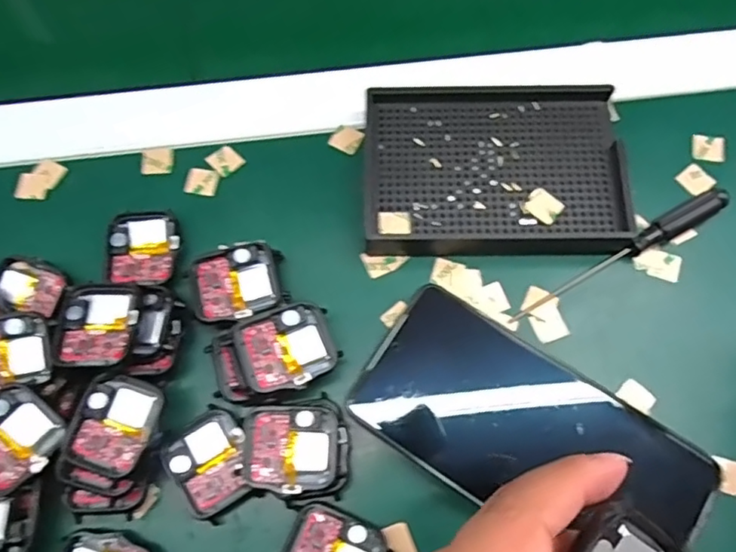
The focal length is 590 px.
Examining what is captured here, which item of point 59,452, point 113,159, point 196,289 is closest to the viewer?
point 59,452

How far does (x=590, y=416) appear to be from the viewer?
27.5 centimetres

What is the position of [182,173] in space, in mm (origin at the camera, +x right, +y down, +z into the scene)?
(-106, -59, 335)

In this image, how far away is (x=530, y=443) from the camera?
0.27 m

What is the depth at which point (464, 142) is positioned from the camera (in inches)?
12.65

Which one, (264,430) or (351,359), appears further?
(351,359)

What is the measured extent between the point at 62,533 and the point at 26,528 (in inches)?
0.62

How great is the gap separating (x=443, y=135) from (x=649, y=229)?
0.12 meters

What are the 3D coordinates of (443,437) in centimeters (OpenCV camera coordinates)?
(3.5, 7.5, 27.3)

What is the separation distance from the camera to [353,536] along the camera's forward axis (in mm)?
265

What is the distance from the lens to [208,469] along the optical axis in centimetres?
27.9

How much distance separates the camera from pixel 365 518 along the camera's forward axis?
274 mm

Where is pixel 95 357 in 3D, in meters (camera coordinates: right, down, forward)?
(-0.126, 0.037, 0.272)

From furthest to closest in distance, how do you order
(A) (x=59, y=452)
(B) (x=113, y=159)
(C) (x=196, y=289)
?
(B) (x=113, y=159), (C) (x=196, y=289), (A) (x=59, y=452)

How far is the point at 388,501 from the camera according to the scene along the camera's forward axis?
27.9 cm

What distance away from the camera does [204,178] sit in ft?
1.09

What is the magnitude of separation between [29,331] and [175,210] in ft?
0.31

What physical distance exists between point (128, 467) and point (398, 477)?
12.3 centimetres

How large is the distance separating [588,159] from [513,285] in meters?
0.08

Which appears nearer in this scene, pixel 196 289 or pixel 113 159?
pixel 196 289

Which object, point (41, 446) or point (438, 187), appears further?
point (438, 187)

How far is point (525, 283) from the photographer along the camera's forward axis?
31.1 cm
